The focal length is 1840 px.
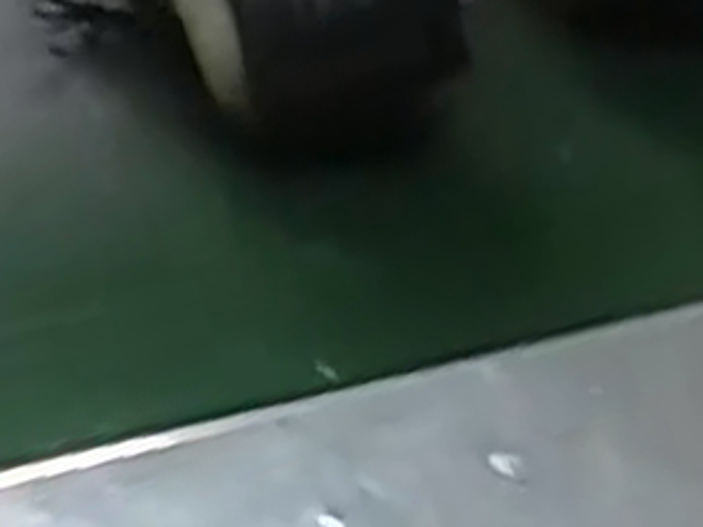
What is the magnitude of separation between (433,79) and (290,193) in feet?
0.224

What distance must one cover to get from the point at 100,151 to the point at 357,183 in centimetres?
9.9

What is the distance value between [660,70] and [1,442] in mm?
308

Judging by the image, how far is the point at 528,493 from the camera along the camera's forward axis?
588 mm

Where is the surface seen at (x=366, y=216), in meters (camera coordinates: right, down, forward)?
(0.005, -0.018, 0.693)

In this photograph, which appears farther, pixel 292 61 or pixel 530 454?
pixel 292 61

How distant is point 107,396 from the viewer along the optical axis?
63.9 centimetres

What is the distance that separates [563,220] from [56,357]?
0.203m

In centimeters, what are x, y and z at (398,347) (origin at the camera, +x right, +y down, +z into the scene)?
(1.6, 3.0, 66.4)

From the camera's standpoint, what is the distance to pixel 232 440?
22.98 inches

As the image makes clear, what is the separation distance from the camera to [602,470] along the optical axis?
0.600m

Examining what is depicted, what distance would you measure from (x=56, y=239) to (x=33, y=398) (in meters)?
0.064

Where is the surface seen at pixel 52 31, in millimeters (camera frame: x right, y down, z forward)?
(-123, -95, 746)

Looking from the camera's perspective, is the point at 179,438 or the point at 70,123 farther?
the point at 70,123

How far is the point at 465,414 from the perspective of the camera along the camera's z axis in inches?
23.67

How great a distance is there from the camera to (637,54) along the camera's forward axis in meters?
0.753

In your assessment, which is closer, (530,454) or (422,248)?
(530,454)

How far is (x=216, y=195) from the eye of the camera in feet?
2.259

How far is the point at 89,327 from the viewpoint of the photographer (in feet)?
2.135

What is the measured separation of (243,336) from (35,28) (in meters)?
0.172

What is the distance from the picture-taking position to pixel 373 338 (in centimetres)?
66.2
